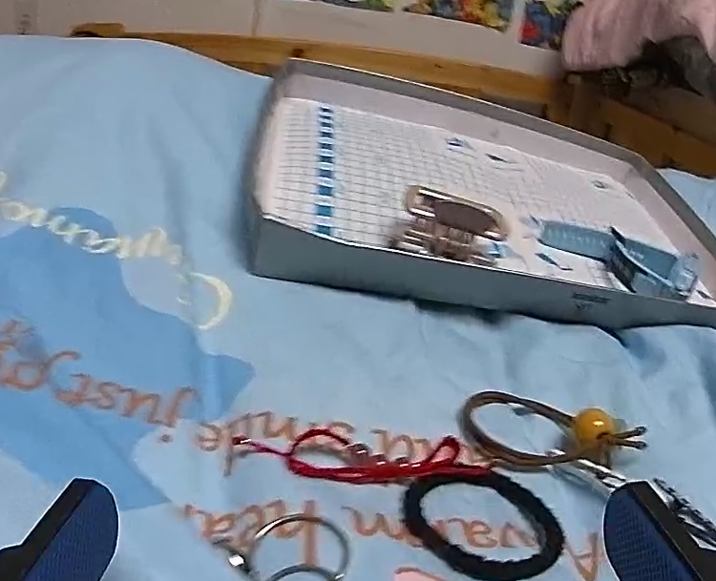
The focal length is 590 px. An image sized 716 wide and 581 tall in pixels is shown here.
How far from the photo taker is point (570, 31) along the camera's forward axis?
3.473ft

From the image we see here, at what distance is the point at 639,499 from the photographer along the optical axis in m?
0.093

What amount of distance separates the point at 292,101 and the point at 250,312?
25.6cm

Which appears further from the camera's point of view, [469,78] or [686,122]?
[469,78]

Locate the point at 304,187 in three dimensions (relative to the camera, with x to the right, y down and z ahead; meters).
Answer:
(-0.033, -0.064, 0.362)

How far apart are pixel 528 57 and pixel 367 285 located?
3.603 ft

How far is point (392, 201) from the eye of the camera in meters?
0.373

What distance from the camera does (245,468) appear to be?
19.1cm

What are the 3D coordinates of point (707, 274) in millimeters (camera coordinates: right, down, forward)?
(277, -16, 408)

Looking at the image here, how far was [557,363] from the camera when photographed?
282 millimetres

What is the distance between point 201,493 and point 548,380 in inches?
6.77

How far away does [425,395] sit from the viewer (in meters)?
0.239

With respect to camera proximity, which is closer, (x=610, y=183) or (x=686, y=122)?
(x=610, y=183)

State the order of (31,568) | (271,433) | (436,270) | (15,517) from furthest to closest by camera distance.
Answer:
1. (436,270)
2. (271,433)
3. (15,517)
4. (31,568)

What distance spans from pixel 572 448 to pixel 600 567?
0.063 meters

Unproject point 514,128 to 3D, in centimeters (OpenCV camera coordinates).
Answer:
(14.0, -14.8, 50.6)

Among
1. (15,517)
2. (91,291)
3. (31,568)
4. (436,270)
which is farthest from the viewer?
(436,270)

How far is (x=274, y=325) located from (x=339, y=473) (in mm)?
93

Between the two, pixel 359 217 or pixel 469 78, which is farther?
pixel 469 78

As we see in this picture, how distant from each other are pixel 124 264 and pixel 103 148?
0.313ft

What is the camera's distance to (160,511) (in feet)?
0.497

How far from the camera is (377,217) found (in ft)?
1.176

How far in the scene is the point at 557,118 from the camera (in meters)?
1.206
